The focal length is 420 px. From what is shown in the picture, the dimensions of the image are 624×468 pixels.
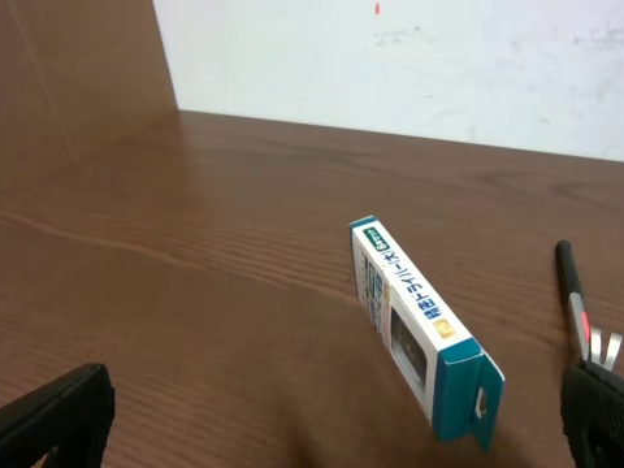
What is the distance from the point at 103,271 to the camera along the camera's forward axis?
401 mm

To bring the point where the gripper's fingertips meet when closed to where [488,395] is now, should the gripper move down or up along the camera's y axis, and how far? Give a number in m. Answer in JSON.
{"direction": "down", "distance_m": 0.048}

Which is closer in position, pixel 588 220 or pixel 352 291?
pixel 352 291

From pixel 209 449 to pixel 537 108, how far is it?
528 millimetres

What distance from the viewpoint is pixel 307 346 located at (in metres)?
0.31

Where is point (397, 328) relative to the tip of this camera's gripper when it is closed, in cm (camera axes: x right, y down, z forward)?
(4.4, 2.4, 16.1)

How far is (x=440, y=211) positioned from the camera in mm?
446

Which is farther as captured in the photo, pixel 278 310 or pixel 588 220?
pixel 588 220

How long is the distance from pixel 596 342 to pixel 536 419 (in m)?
0.07

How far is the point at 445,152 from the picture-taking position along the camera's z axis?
1.846ft

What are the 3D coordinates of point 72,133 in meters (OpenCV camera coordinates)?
(-0.312, -0.132, 0.583)

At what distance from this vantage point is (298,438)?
25.4 cm

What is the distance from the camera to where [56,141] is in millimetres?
564

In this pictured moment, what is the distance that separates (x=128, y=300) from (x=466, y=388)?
28.0 cm

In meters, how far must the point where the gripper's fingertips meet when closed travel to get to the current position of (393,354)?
0.19

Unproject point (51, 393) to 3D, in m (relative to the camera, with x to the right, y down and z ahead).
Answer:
(-0.046, 0.028, 0.079)

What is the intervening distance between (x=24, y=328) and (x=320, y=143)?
1.333 feet

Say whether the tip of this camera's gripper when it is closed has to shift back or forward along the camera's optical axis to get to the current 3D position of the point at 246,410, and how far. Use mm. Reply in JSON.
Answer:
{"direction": "forward", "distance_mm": 179}

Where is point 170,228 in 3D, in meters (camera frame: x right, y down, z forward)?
(-0.144, -0.006, 0.452)

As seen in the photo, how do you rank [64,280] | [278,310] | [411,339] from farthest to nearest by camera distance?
1. [64,280]
2. [278,310]
3. [411,339]

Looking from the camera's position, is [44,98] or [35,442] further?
[44,98]

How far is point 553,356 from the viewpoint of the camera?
0.28 meters

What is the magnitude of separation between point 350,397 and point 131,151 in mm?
497

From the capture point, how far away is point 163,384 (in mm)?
295

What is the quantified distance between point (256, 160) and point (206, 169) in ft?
0.22

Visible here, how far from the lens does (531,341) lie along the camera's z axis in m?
0.30

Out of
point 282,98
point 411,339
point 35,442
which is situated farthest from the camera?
point 282,98
